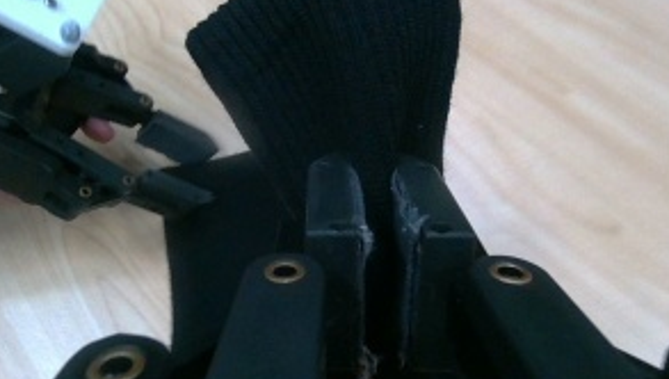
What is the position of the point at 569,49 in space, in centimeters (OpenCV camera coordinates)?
(15.6, -9.4, 33.1)

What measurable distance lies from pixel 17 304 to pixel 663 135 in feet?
1.23

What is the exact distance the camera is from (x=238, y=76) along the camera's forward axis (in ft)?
0.35

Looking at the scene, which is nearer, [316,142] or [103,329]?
[316,142]

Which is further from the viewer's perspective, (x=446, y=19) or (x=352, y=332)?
(x=446, y=19)

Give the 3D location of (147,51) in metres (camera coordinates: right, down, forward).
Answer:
(-0.127, -0.094, 0.329)

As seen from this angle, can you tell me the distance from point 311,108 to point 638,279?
0.762 ft

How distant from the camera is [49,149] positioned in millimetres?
206

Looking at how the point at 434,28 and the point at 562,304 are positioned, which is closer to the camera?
the point at 562,304

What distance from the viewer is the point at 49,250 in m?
0.26

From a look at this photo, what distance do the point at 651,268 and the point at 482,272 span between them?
0.788 ft

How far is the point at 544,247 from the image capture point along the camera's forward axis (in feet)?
0.88

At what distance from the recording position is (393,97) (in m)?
0.10

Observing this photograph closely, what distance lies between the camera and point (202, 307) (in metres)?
0.25

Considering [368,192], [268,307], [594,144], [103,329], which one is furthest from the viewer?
[594,144]

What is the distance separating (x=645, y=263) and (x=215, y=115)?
25.4 centimetres

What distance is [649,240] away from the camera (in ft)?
0.89

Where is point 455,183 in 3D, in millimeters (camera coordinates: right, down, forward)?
(68, -3, 284)

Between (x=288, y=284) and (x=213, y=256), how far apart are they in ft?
0.65

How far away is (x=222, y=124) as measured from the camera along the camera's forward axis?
30.1 centimetres

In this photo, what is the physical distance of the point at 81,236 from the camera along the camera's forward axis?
10.54 inches

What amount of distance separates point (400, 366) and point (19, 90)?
0.604 feet

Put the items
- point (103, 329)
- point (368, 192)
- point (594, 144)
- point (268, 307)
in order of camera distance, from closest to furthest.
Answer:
1. point (268, 307)
2. point (368, 192)
3. point (103, 329)
4. point (594, 144)
